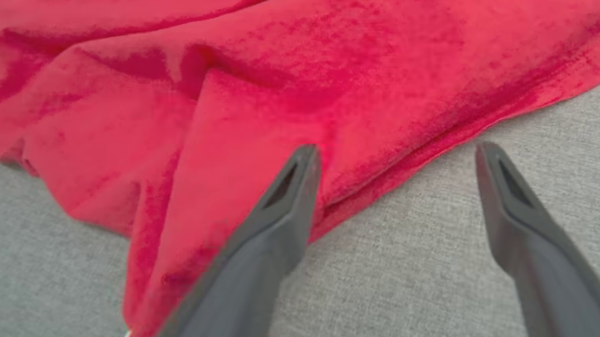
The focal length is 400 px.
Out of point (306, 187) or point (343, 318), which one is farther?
point (343, 318)

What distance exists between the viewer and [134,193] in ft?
0.592

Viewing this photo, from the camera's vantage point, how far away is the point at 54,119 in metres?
0.226

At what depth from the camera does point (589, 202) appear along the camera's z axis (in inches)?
5.41

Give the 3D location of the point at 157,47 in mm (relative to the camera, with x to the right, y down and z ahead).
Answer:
(-68, -59, 202)

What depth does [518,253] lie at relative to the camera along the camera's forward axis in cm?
7.4

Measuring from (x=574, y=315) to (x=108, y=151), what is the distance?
0.199m

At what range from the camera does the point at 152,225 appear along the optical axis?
0.543 ft

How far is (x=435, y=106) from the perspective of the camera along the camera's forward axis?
0.155 m

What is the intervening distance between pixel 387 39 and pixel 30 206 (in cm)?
18.0

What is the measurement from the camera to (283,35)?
0.592 ft

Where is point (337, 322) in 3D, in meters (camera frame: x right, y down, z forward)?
(0.014, 0.053, 0.144)

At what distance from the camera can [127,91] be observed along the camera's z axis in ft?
0.725

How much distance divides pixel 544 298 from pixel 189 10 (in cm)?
21.6

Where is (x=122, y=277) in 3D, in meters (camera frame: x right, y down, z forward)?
(-0.068, 0.042, 0.177)

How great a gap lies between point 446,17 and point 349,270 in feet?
0.380

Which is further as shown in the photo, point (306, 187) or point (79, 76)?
point (79, 76)

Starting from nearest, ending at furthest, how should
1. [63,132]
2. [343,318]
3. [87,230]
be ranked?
[343,318] → [87,230] → [63,132]

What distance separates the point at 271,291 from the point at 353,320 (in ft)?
0.236

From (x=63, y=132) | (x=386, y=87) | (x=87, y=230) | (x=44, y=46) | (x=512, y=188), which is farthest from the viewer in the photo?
(x=44, y=46)

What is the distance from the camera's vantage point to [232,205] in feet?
0.496

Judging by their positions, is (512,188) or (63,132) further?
(63,132)

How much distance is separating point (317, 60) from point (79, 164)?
119 mm
